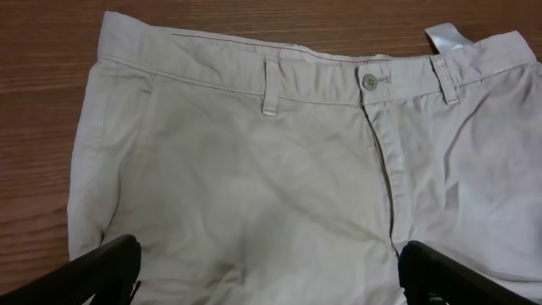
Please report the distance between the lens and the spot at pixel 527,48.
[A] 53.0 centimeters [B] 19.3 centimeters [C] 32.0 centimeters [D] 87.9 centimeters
C
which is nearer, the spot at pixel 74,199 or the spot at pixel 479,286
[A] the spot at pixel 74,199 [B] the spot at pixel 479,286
B
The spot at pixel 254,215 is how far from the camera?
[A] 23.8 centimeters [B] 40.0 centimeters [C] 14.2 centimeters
A
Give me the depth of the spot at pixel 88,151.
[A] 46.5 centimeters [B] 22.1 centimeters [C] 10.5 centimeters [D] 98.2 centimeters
B
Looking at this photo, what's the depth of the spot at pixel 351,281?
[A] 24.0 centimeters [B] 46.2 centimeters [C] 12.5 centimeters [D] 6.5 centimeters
A
